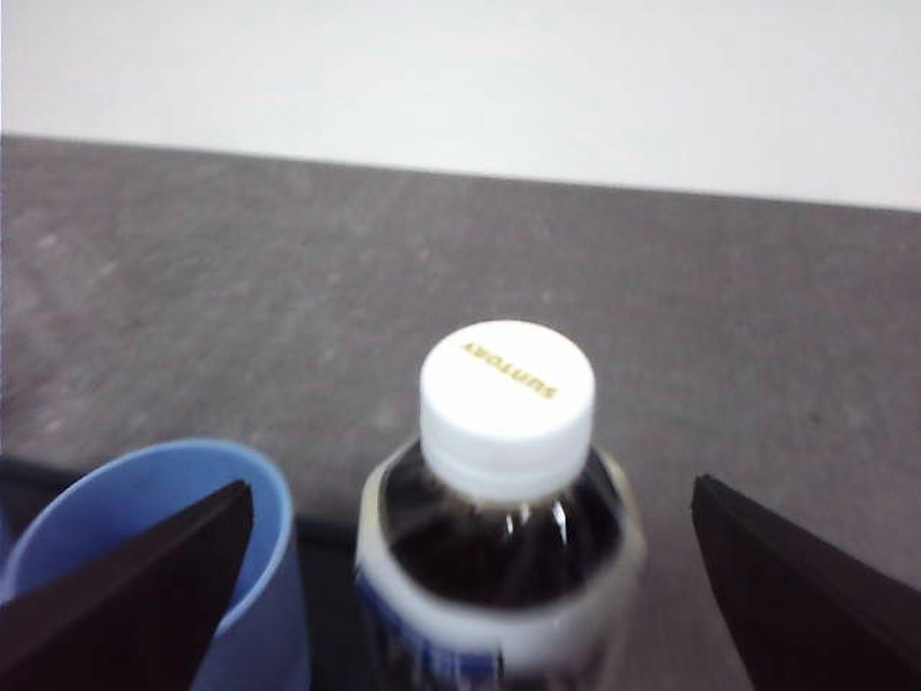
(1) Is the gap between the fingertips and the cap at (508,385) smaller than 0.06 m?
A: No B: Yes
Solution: B: Yes
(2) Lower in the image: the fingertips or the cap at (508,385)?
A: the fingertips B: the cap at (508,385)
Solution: A: the fingertips
